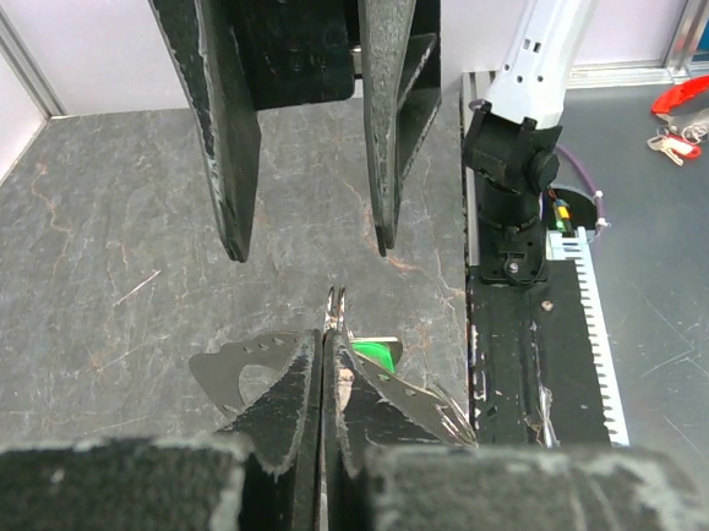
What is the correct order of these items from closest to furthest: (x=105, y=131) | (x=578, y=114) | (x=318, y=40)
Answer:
(x=318, y=40) < (x=578, y=114) < (x=105, y=131)

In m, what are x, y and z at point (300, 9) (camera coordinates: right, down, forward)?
(-0.019, -0.088, 0.181)

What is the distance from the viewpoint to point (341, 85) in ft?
0.662

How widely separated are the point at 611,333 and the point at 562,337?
4.7 cm

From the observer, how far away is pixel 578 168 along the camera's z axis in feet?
2.191

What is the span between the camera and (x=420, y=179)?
2.282 ft

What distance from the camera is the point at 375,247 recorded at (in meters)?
0.631

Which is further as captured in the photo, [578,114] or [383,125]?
[578,114]

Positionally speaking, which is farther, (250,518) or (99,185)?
(99,185)

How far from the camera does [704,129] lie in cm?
68.6

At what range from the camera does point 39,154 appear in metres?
0.839

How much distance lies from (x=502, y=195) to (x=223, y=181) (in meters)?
0.467

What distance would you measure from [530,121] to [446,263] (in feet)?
0.590

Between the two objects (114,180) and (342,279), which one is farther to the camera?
(114,180)

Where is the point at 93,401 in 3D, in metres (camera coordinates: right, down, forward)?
(-0.275, 0.143, 0.539)

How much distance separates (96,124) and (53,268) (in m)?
0.320

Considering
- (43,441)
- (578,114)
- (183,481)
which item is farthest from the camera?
(578,114)

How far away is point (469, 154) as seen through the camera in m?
0.541

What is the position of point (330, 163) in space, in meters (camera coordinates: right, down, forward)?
(-0.035, -0.142, 0.737)

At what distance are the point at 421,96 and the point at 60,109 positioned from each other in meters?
0.949

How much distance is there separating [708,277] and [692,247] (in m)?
0.040

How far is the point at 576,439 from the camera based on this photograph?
46.2cm

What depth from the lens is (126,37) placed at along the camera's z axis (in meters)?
0.825
